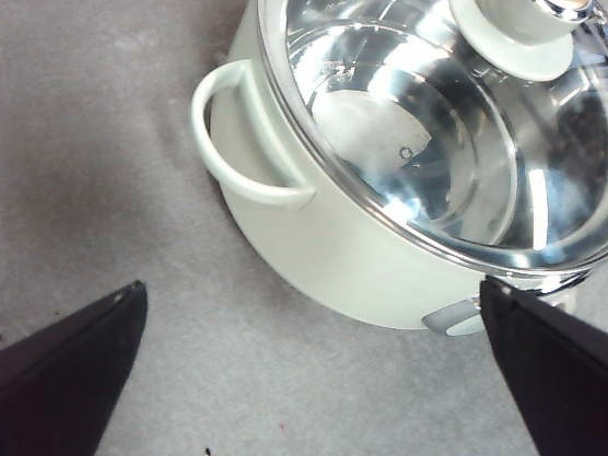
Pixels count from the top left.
Sideways distance, fingertips to the lid?
(A) right 13 cm (B) left 13 cm
Answer:
A
How far into the scene is the lid, counting from the camera?
(A) 17 cm (B) 82 cm (C) 38 cm
Answer:
C
